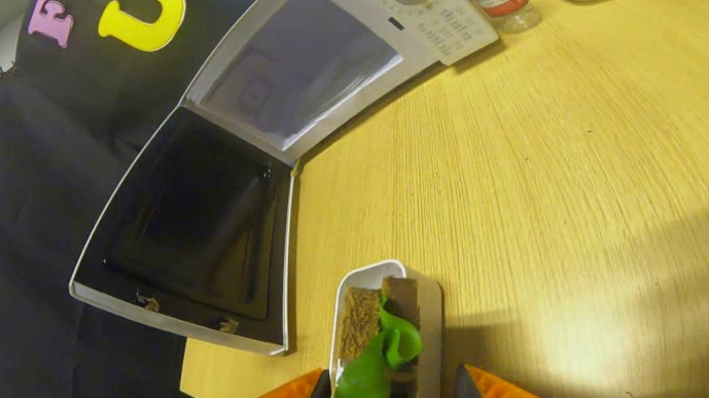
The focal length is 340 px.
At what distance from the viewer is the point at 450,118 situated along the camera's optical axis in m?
0.349

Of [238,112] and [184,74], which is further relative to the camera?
[184,74]

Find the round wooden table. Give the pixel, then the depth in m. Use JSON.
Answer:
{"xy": [598, 167], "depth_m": 0.187}

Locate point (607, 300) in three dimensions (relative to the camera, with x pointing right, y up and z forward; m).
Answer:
(0.136, -0.059, 0.137)

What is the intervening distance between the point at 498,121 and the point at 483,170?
6.4 centimetres

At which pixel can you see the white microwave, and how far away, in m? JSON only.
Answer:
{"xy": [341, 33], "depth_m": 0.384}

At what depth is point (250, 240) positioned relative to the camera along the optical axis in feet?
1.271

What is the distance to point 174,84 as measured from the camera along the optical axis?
2.761ft

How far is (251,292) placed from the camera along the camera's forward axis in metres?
0.343

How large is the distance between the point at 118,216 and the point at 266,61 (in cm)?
29.4

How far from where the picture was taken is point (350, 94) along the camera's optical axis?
0.469m

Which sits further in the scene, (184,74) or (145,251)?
(184,74)

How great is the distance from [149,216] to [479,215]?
31.3 centimetres

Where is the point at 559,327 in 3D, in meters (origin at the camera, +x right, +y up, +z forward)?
(0.114, -0.080, 0.150)

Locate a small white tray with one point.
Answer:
(366,275)

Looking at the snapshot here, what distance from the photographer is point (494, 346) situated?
0.569 ft

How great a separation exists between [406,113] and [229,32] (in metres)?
0.262

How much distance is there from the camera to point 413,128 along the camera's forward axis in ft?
1.292

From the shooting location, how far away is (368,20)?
1.154ft

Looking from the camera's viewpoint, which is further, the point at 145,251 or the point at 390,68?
the point at 390,68
